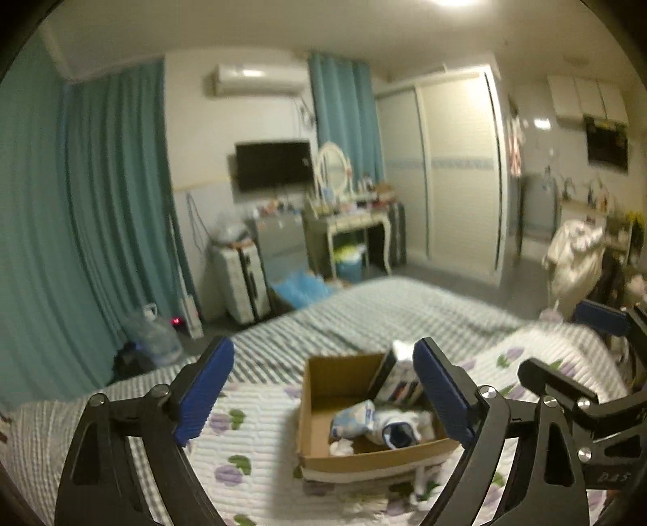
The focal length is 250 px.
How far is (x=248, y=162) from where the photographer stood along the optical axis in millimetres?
1866

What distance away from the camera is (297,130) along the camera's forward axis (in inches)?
82.36

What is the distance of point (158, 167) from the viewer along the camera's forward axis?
1.567 meters

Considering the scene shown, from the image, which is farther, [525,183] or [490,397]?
[525,183]

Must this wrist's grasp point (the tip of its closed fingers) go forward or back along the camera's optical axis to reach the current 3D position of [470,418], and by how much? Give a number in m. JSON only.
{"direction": "back", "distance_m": 0.071}

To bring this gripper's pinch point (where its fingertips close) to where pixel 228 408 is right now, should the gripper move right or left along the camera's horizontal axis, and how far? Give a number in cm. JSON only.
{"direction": "left", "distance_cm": 17.0}

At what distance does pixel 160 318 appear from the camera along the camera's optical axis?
1362mm

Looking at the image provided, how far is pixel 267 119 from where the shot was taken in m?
1.904

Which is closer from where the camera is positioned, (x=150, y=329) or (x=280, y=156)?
(x=150, y=329)

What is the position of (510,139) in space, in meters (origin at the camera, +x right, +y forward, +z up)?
(1.793, 1.590, 1.252)

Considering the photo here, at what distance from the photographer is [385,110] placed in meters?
2.344

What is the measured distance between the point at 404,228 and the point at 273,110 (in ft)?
5.892

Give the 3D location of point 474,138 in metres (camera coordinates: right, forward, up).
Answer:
(1.363, 1.660, 1.181)

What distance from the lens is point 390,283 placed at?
0.826 m

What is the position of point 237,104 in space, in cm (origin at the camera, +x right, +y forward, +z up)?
(-71.5, 171.9, 144.6)

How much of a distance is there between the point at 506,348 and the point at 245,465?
0.578 m

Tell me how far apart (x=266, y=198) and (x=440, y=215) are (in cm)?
169.4

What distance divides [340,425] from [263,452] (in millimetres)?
132

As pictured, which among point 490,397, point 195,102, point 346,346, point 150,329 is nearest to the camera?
point 490,397

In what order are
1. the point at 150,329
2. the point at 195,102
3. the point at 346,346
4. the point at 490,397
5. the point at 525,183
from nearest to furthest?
the point at 490,397, the point at 346,346, the point at 150,329, the point at 195,102, the point at 525,183

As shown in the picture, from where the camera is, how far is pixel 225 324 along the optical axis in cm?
193.6

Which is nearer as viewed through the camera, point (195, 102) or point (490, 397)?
point (490, 397)

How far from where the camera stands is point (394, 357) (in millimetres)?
345

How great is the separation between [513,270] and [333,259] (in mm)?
2012

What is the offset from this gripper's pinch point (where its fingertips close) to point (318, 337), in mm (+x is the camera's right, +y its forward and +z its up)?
(-5, 457, -123)

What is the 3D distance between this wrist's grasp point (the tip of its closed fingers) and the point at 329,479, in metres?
0.256

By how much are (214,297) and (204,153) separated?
1221 mm
